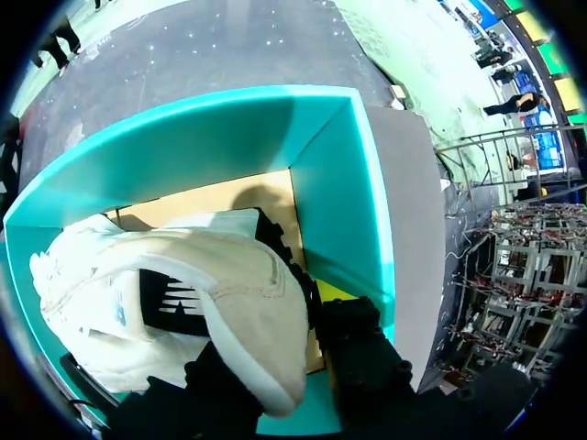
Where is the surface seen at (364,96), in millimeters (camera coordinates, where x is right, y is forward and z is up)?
(479, 1164, 822)

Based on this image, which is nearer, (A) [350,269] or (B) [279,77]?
(A) [350,269]

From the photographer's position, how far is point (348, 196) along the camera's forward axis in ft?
0.328

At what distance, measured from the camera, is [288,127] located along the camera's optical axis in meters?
0.100

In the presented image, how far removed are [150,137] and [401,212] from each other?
0.949 feet

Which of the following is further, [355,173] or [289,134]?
[289,134]

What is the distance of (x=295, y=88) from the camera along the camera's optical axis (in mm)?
69

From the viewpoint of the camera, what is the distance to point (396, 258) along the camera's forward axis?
0.252 meters

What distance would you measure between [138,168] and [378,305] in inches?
6.27

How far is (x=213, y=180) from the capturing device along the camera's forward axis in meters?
0.167

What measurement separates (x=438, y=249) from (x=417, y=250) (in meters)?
0.069

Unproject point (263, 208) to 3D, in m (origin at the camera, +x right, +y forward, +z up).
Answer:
(-0.035, 0.198, 0.003)

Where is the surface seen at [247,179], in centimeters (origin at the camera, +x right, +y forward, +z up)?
(-5.2, 19.3, 3.3)

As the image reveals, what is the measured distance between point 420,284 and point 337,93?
1.075 ft

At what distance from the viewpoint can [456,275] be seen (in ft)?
4.715

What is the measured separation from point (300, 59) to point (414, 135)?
48.25 inches

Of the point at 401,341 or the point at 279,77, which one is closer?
the point at 401,341

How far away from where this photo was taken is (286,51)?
102.3 cm

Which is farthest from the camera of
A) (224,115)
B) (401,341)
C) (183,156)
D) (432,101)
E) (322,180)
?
(432,101)

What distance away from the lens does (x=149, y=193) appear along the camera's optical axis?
5.59 inches

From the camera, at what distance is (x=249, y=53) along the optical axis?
95.8cm

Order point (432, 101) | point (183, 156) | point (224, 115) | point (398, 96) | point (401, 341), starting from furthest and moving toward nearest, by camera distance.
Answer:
point (432, 101)
point (398, 96)
point (401, 341)
point (183, 156)
point (224, 115)

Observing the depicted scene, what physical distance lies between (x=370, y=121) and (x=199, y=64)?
1277mm
